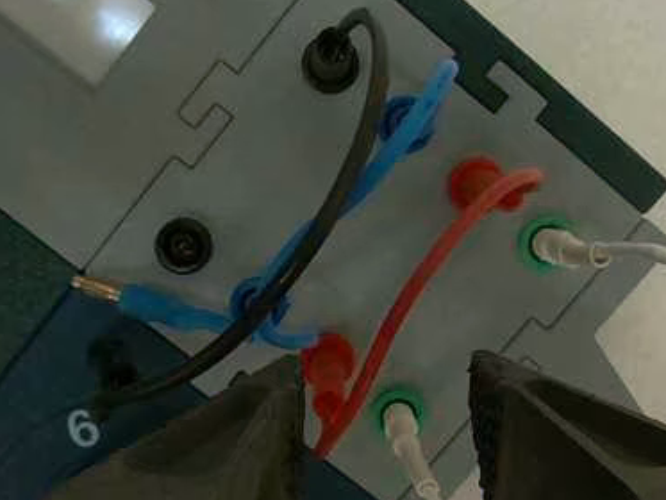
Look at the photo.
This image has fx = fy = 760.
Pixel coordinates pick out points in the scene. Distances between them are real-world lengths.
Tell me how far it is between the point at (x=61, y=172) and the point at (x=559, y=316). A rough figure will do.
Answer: Around 13 centimetres.
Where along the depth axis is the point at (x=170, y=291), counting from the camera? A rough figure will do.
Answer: I'd estimate 19 centimetres.
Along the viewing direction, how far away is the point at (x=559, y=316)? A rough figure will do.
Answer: I'd say 19 centimetres.
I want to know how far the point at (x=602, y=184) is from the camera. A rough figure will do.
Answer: It's 18 centimetres away.
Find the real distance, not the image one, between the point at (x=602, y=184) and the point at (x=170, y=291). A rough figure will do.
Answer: They're about 11 centimetres apart.
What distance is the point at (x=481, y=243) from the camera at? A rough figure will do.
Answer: Around 19 centimetres.
